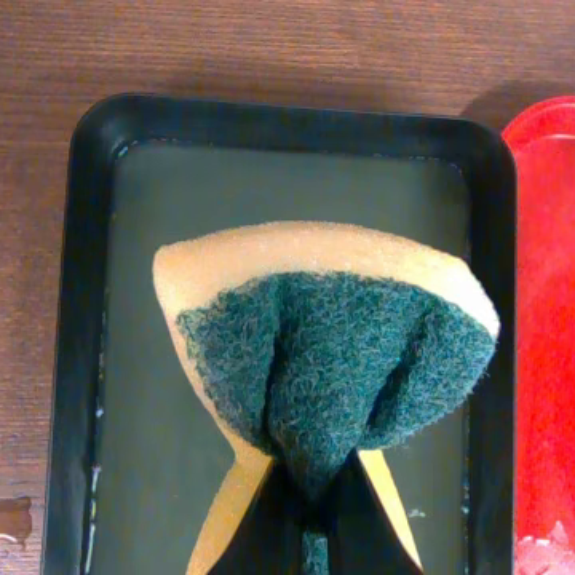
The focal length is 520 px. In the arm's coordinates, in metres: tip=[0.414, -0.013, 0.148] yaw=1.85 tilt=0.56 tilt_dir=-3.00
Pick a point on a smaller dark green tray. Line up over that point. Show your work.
Smaller dark green tray: pixel (82, 320)
Where the gripper would land: (290, 391)
Error right in the image ≈ -0.090 m
Error up in the image ≈ 0.032 m
Image right, in the arm's axes = (cos(yaw), sin(yaw)) = (cos(1.85), sin(1.85)) = (-0.276, 0.961)
Image up, in the arm's axes = (-sin(yaw), cos(yaw)) = (-0.961, -0.276)
Move = error right × image right + error up × image up = -0.090 × (-0.276, 0.961) + 0.032 × (-0.961, -0.276) = (-0.006, -0.095) m
Goal = tip + move = (0.414, -0.013) + (-0.006, -0.095) = (0.408, -0.108) m
Distance to move = √((-0.006)² + (-0.095)²) = 0.095 m
Lined up before moving (within 0.02 m)? 0.095 ≥ 0.02, so no
